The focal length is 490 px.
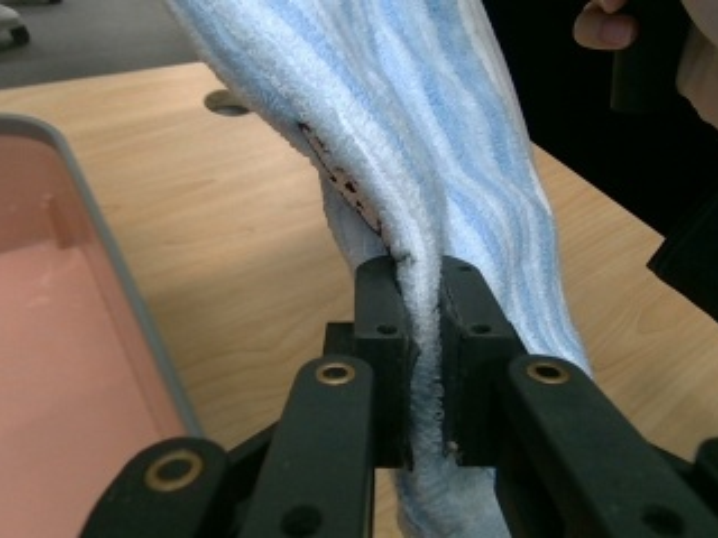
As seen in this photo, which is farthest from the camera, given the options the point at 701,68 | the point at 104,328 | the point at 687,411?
the point at 687,411

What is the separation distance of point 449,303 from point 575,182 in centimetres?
42.5

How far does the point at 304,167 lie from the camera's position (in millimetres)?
413

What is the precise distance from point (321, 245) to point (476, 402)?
27.9 cm

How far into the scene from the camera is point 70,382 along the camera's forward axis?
0.840ft

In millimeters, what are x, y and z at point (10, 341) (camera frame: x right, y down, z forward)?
(-191, 40, 266)

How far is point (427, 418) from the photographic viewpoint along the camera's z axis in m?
0.092

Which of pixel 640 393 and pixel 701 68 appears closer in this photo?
pixel 701 68

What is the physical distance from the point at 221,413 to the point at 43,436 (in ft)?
0.273

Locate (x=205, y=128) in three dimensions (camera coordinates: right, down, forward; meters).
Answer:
(-0.135, -0.123, 0.428)

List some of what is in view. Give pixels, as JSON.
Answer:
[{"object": "cloth", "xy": [416, 135]}]

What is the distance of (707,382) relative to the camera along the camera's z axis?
0.319 meters

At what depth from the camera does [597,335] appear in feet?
1.094

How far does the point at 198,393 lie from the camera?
26.4 centimetres

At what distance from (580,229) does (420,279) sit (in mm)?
362

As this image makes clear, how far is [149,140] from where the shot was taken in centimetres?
40.7

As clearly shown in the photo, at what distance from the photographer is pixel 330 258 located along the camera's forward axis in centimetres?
34.5

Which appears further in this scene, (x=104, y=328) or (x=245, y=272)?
(x=245, y=272)
